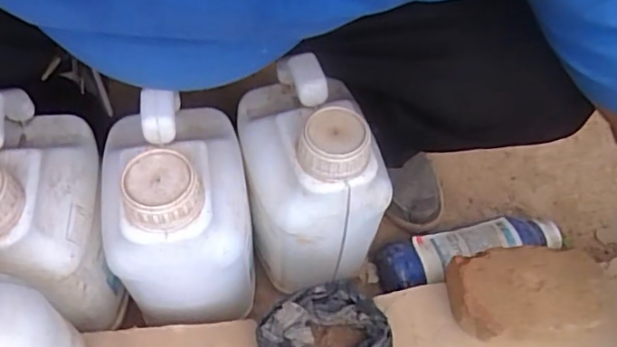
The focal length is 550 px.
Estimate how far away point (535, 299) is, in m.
0.536
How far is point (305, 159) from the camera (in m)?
0.556
